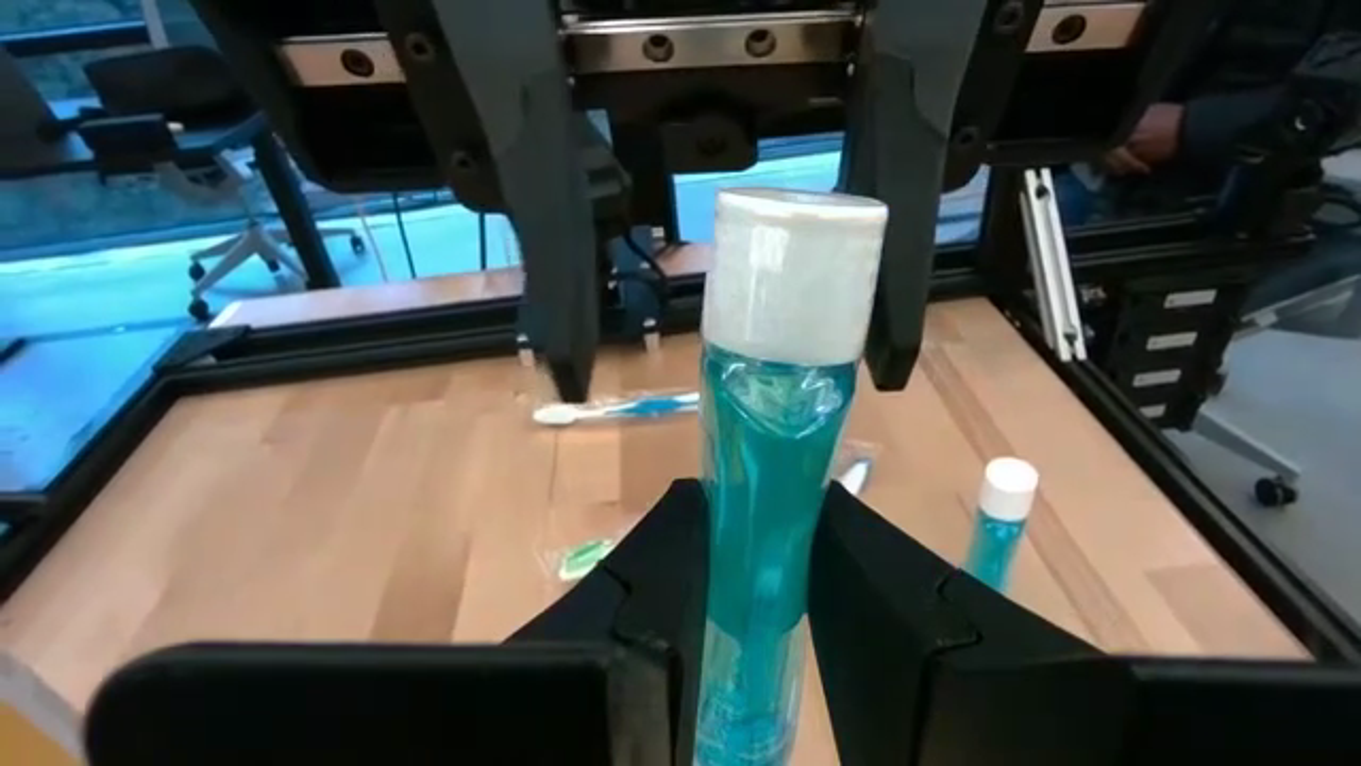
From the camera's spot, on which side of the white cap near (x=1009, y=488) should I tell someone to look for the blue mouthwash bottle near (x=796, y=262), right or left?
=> left
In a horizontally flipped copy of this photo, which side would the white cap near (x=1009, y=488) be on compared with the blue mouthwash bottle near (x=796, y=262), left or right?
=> left
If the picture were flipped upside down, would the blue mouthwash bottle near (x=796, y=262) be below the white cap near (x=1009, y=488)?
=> yes
